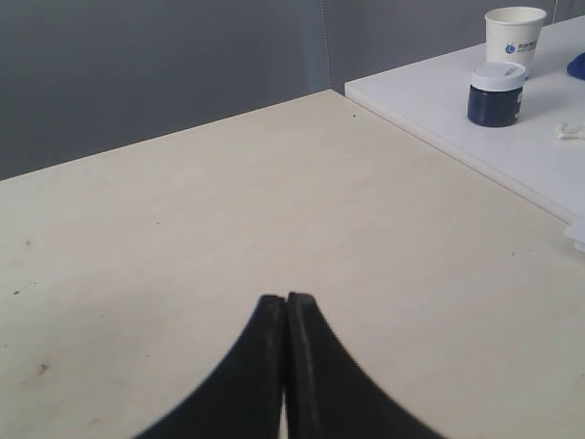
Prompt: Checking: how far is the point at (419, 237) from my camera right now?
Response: about 41.7cm

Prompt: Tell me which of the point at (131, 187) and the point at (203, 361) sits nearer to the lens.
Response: the point at (203, 361)

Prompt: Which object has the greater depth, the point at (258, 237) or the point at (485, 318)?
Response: the point at (258, 237)

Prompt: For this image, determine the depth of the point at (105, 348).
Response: about 35.4cm

